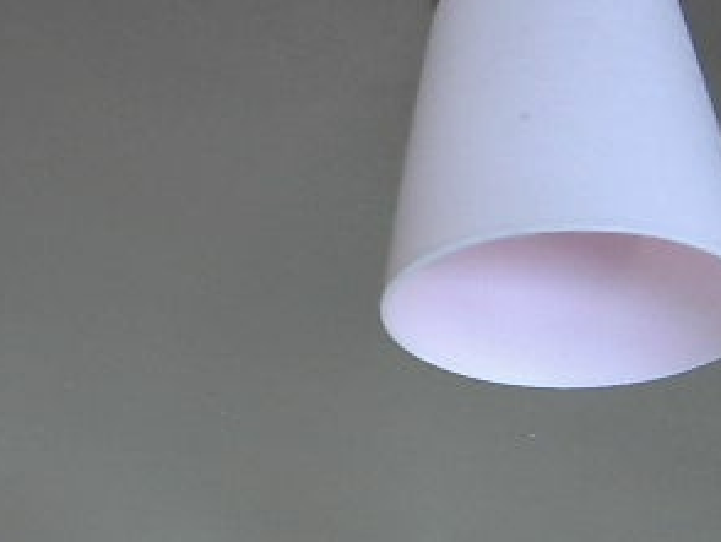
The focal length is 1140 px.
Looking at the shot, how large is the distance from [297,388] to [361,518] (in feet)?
0.668

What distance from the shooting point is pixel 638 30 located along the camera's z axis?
0.783 feet

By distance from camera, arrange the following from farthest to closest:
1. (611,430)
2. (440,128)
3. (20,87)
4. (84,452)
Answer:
(84,452) → (611,430) → (20,87) → (440,128)

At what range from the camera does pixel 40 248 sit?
402 mm

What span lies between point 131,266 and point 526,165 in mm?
225

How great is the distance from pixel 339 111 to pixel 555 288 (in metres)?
0.084

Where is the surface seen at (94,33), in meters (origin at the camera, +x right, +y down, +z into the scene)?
(-0.070, -0.062, 0.292)

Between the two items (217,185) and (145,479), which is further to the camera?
(145,479)

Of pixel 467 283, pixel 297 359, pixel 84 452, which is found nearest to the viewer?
pixel 467 283

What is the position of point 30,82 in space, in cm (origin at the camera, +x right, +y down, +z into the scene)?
(-9.3, -5.3, 31.3)

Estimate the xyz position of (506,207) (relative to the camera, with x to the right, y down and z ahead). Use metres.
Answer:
(0.027, -0.012, 0.215)

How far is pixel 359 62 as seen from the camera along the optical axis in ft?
0.989

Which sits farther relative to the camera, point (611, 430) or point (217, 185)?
point (611, 430)

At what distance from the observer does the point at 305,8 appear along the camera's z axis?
0.923ft

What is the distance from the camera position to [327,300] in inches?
16.92

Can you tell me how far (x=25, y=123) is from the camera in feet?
1.084

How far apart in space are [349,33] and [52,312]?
214 mm

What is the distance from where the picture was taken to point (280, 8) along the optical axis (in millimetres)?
282

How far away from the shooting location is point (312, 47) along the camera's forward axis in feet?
0.969

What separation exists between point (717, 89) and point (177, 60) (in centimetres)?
14.3

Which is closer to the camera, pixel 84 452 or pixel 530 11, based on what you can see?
pixel 530 11

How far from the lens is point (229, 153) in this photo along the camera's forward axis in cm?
34.2

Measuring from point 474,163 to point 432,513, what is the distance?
1.553 ft
